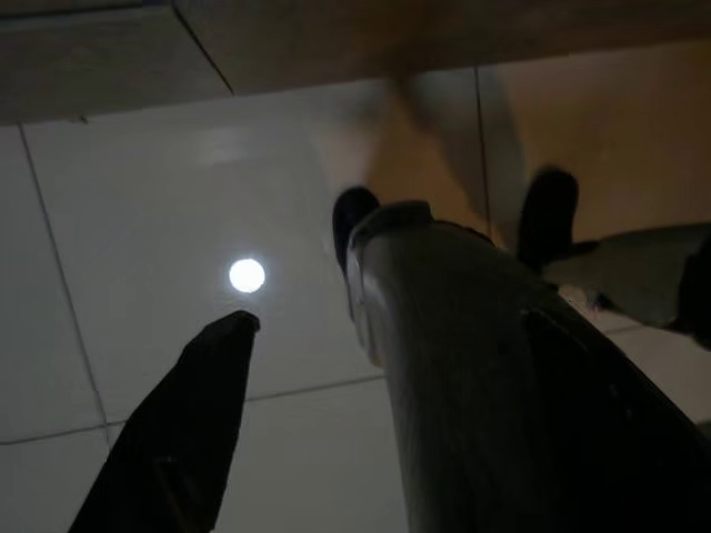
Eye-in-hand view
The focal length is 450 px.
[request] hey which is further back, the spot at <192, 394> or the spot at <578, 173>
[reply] the spot at <578, 173>
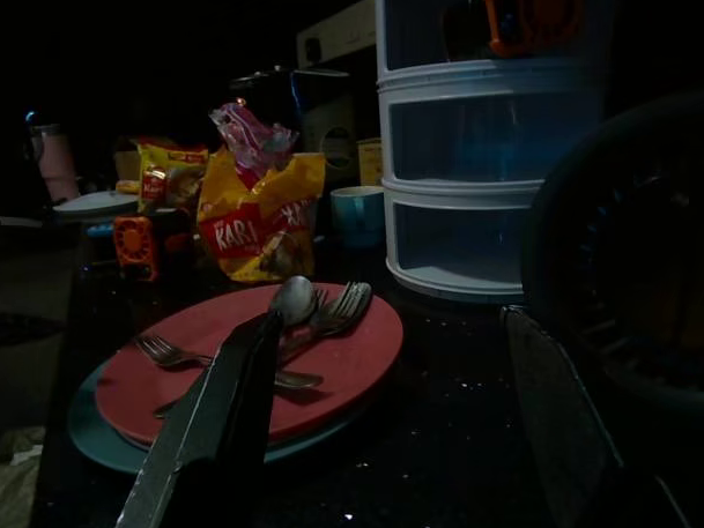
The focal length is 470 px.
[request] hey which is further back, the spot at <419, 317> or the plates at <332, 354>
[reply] the spot at <419, 317>
